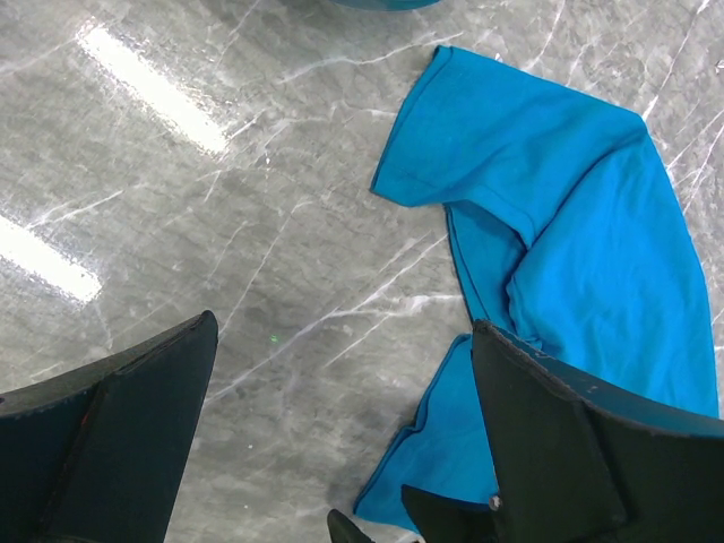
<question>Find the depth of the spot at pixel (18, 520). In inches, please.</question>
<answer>About 2.7 in.</answer>
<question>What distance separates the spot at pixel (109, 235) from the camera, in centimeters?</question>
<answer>About 23.3 cm.</answer>
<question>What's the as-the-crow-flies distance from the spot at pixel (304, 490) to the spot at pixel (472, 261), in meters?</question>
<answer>About 0.202 m.</answer>
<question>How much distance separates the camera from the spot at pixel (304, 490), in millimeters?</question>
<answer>About 311 mm.</answer>
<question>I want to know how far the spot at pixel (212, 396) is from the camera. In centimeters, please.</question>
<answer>About 27.2 cm.</answer>
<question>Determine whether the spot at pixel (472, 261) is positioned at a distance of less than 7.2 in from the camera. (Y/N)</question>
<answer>N.</answer>
